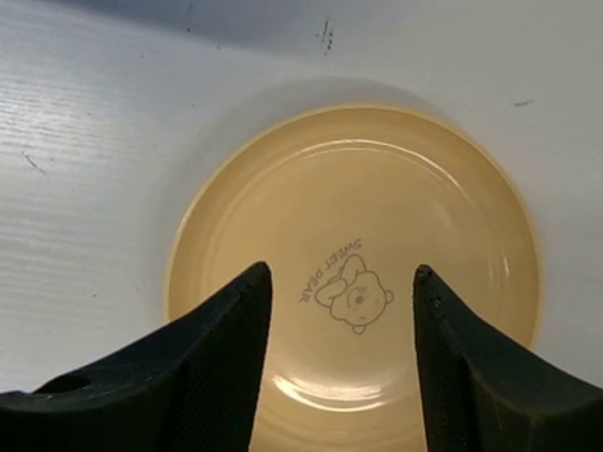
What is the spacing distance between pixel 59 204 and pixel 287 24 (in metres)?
0.14

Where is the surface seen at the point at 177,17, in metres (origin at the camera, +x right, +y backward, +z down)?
(-0.061, -0.299, -0.104)

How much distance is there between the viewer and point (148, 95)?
0.30 m

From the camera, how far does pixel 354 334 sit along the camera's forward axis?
32.5 cm

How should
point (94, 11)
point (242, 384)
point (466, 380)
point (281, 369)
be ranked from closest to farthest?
point (466, 380), point (242, 384), point (94, 11), point (281, 369)

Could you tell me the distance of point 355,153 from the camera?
0.31 metres

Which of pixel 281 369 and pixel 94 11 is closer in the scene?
pixel 94 11

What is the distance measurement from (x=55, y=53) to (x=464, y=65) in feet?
0.69

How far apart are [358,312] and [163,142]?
135 mm

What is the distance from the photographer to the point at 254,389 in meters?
0.13

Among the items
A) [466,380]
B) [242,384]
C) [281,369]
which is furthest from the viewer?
[281,369]

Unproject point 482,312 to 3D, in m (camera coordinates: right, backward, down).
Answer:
(0.104, -0.332, 0.049)

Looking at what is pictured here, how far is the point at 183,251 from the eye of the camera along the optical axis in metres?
0.30

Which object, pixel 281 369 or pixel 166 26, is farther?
pixel 281 369

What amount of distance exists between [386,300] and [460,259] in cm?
4.8

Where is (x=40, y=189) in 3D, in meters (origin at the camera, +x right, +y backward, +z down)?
(-0.126, -0.300, -0.018)

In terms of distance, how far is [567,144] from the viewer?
1.096 ft

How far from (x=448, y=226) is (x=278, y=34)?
0.14m

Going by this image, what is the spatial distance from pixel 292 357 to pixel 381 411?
0.196 ft

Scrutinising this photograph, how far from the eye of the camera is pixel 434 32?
317 millimetres

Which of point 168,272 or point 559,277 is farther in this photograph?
point 559,277

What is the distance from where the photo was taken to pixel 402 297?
32.6cm

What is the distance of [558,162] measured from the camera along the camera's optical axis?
33.4 cm
